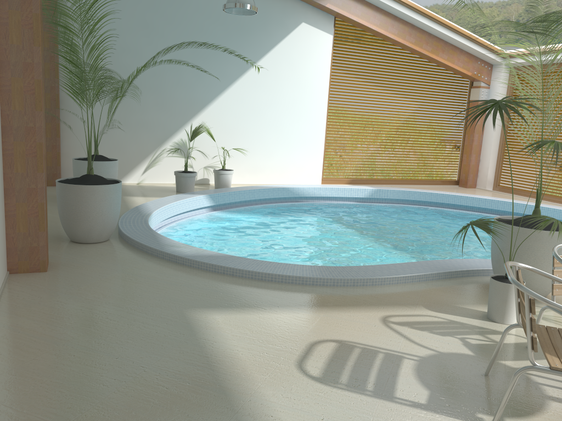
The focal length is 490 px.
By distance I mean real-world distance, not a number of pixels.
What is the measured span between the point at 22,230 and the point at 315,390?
287 centimetres

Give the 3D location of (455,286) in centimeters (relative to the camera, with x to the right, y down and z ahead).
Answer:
(162, 71, 452)

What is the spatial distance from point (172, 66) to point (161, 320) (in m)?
7.05

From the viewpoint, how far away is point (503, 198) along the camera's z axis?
35.8ft

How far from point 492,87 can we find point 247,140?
6337mm

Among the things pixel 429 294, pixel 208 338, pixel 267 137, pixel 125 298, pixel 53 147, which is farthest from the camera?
pixel 267 137

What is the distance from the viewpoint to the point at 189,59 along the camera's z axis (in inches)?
372

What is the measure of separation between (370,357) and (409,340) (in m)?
0.42

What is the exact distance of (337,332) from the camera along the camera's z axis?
3.36 m

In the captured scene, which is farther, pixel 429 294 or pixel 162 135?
pixel 162 135

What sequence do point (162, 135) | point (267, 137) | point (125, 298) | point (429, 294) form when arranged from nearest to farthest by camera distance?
1. point (125, 298)
2. point (429, 294)
3. point (162, 135)
4. point (267, 137)

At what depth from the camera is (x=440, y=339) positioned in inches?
132

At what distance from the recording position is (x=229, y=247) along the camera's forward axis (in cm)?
633

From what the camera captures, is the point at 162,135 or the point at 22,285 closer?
the point at 22,285

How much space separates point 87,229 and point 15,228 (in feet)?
3.34

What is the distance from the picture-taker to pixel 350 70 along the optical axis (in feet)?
37.2

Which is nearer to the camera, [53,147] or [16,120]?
[16,120]

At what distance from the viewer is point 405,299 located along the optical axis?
161 inches

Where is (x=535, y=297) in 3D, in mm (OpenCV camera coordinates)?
(1167, 399, 2233)

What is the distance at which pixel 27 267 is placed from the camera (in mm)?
4135

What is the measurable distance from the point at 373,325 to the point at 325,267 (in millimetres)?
1133

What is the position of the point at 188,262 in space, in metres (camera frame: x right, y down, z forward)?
(-0.87, 0.49, 4.59)

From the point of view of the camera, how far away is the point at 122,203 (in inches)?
296
